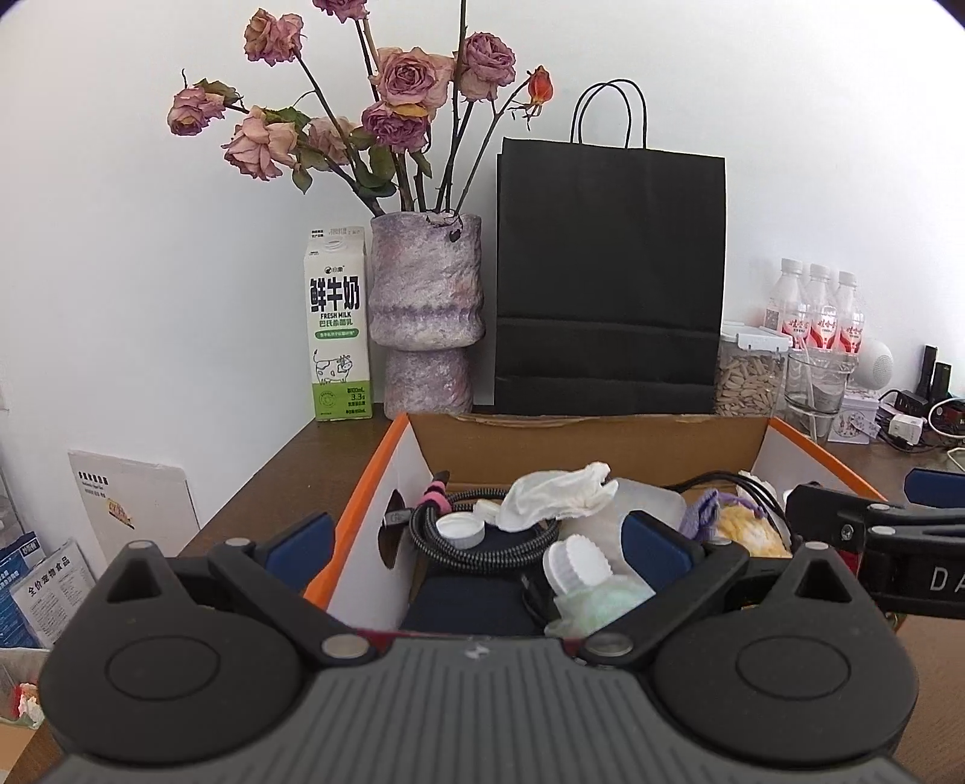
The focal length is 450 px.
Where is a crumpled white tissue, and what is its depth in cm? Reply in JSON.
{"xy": [558, 495], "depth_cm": 24.1}
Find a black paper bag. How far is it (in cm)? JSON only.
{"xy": [610, 278], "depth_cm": 45.4}
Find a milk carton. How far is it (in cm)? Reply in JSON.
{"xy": [336, 326], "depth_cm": 50.2}
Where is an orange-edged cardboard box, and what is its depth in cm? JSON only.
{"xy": [579, 438], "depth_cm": 35.7}
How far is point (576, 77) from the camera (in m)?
0.470
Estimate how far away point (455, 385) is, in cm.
51.6
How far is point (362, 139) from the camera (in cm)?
40.8
